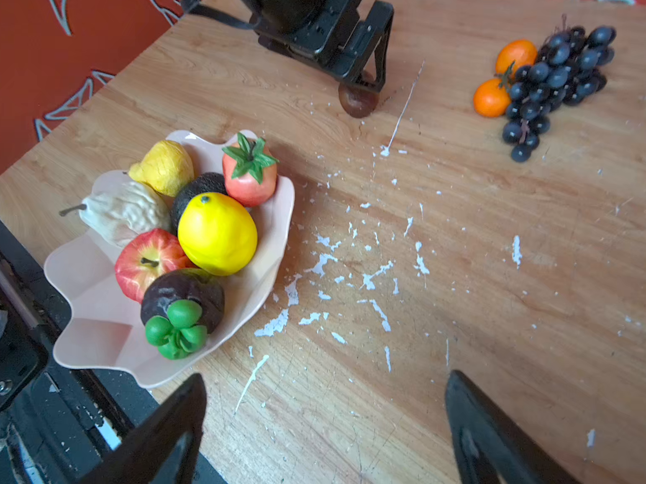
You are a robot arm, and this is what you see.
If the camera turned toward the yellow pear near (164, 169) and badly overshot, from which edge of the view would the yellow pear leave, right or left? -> Right
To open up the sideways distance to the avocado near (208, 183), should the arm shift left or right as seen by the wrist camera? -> Right
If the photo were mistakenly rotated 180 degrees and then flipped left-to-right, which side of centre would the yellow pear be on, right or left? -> Left
